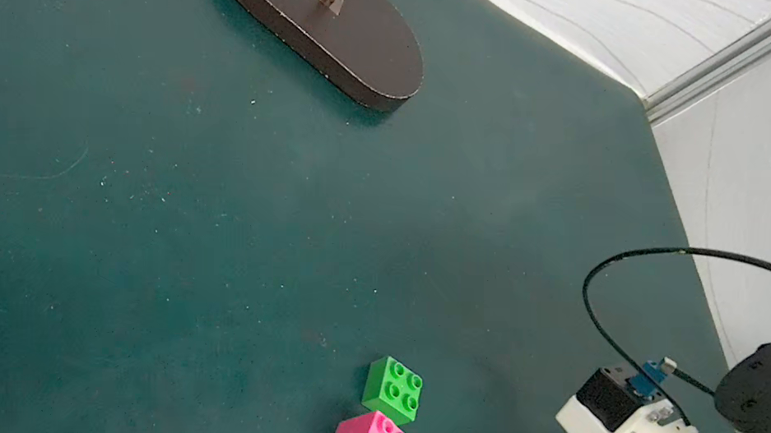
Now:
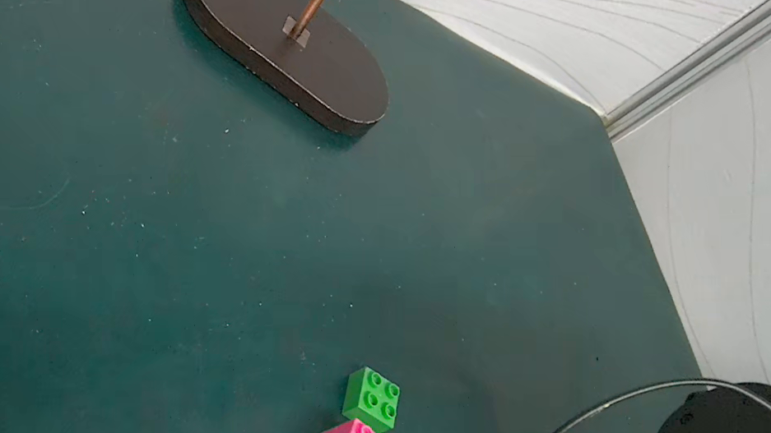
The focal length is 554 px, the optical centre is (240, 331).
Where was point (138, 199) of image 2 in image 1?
[159, 171]
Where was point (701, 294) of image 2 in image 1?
[735, 291]
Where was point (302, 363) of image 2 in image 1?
[322, 349]
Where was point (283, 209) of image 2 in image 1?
[309, 187]
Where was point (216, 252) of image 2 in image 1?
[238, 230]
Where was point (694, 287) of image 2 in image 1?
[728, 284]
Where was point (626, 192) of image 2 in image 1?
[663, 180]
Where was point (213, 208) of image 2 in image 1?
[236, 183]
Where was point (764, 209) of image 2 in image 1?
out of view
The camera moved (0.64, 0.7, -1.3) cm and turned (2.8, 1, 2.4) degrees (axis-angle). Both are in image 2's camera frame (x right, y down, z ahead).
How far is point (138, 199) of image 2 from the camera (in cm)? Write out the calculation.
Same point in image 1: (159, 171)
Lens distortion: small, but non-square pixels can throw off triangulation
Estimated depth ≈ 36.9 cm
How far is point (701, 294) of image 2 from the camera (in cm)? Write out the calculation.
Same point in image 1: (735, 291)
Lens distortion: small
Without the rotation = (735, 291) rotated by (-2.8, -1, -2.4) degrees = (715, 298)
Disparity in x = 715 − 701 = 14 px
Pixels from centre = 715 − 240 = 475 px
Depth = (focal length × move right − pixels from centre × move ahead) / disparity = (554 × 0.64 − 475 × (-1.3)) / 14 = (354.56 − (-617.5)) / 14 = 972.06 / 14 = 69.4 cm
